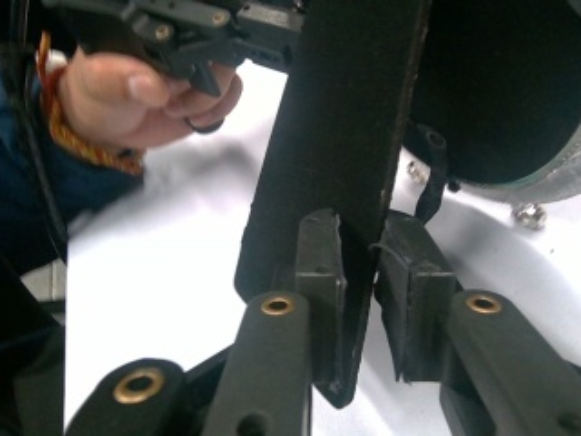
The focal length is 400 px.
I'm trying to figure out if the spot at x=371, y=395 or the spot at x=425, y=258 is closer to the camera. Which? The spot at x=425, y=258.
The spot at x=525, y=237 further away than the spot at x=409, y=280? Yep.
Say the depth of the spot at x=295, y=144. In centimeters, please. 12.1 cm.
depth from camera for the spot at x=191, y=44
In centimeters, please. 16.0 cm.
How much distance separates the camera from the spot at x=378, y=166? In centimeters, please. 9.3 cm.
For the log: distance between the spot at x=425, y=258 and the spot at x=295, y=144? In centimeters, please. 6.0 cm.
